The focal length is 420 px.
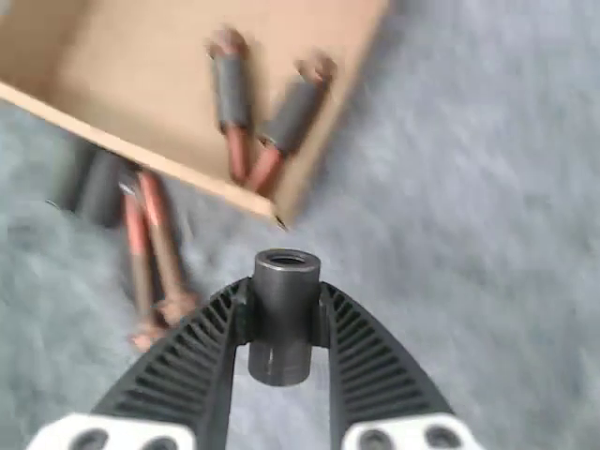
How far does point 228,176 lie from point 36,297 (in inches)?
4.42

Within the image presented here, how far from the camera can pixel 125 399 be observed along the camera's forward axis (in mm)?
80

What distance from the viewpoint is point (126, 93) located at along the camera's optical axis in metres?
0.228

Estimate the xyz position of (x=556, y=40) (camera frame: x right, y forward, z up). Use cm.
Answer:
(12.4, 21.2, 9.3)

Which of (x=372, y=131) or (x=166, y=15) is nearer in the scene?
(x=372, y=131)

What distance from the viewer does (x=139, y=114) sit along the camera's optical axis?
0.225 metres

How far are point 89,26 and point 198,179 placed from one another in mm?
139

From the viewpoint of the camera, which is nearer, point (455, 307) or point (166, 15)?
point (455, 307)

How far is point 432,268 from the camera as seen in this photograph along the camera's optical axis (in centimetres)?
19.3

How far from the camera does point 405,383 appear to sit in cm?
8.8

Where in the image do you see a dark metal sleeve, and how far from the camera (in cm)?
(283,274), 11.2 cm

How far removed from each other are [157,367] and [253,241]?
0.392ft

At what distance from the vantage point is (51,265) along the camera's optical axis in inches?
8.38

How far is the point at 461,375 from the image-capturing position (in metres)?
0.183

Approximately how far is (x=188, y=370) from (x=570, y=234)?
177 millimetres

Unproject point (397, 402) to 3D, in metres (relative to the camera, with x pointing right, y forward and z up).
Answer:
(0.017, 0.083, -0.034)

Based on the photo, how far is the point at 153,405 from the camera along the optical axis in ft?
0.262

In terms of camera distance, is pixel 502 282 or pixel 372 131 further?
pixel 372 131
